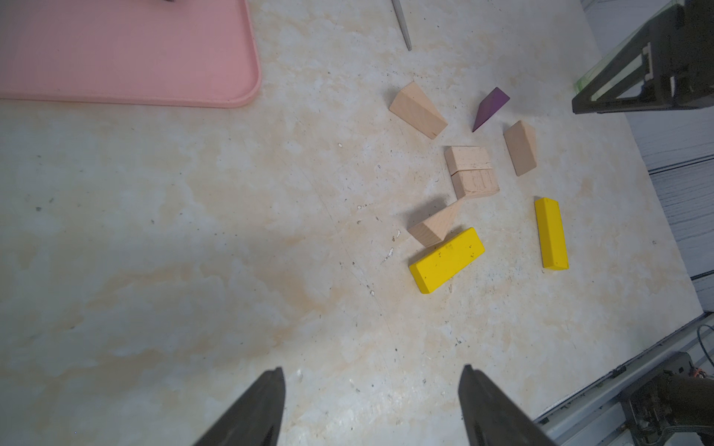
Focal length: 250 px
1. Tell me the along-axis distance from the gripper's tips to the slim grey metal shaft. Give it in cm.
33.6 cm
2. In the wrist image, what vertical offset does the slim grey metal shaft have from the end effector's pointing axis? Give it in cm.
15.5 cm up
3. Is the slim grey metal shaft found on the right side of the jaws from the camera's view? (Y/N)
Y
